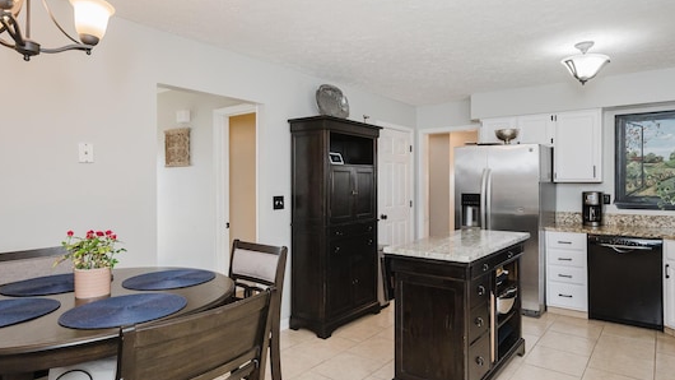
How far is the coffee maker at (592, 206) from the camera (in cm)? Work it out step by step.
Edges: (592, 191), (592, 226)
Actual size: about 37.3 cm
Apparent size = 226 - 191 = 35 px
Focal length: about 410 px
Distance from the camera = focal length * actual size / apparent size = 410 * 37.3 / 35 = 436.9 cm
